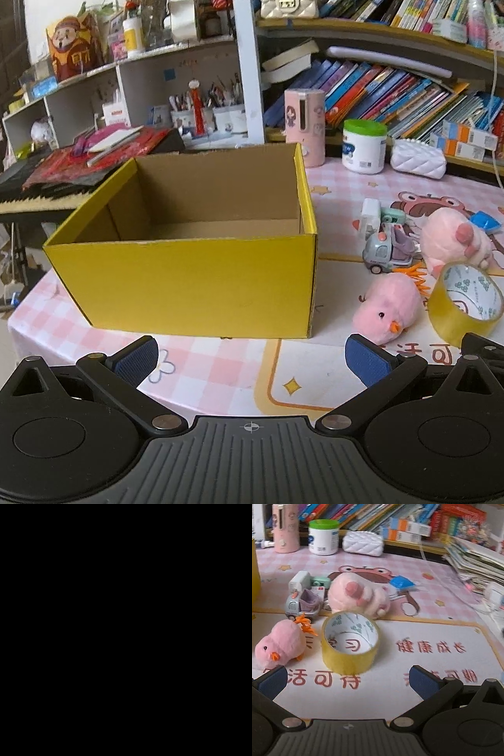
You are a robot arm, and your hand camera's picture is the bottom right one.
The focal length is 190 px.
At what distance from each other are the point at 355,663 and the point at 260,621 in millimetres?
190

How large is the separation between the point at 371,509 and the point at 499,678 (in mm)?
645

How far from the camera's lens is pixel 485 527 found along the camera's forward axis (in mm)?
626

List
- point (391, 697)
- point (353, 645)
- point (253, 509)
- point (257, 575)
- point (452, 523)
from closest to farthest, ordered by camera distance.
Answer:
point (391, 697) → point (353, 645) → point (257, 575) → point (253, 509) → point (452, 523)

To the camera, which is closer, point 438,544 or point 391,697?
point 391,697

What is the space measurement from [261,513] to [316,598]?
46.5 centimetres

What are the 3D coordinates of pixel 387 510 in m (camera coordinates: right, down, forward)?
(0.050, -0.425, 0.588)

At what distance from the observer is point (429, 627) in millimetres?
360

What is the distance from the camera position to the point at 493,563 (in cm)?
47.5

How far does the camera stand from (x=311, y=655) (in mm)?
261

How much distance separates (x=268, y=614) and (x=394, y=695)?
9.90 inches

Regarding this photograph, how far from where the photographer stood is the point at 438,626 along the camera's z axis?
0.369 meters

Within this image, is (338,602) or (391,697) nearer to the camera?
(391,697)

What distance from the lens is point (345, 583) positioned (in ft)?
0.925

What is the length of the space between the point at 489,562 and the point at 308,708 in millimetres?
573

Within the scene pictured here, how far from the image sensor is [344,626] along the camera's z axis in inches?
11.79

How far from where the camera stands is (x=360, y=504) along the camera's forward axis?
1.864 feet

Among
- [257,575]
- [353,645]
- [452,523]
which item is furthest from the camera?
[452,523]

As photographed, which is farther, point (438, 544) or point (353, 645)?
point (438, 544)

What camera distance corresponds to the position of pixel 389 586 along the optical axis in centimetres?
44.9

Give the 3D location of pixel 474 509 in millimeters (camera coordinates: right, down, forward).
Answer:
(427, -481, 603)

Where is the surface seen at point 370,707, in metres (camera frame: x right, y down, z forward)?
(-0.007, 0.096, 0.224)

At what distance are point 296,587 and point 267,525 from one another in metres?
0.459
